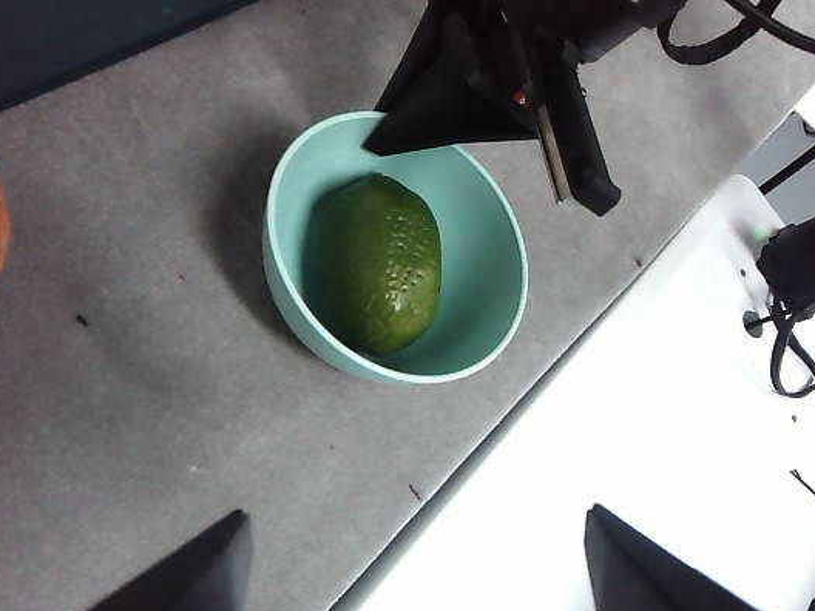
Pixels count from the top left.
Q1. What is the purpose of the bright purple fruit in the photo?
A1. The fruit in the photo is green, not purple, and its purpose is not evident.

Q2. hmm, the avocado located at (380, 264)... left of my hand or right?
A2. Left.

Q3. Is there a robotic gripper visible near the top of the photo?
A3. Yes, a black robotic gripper is visible near the top of the photo.

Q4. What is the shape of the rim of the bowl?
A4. The rim of the bowl is round.

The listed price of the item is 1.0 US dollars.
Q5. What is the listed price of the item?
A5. 1.0 US dollars

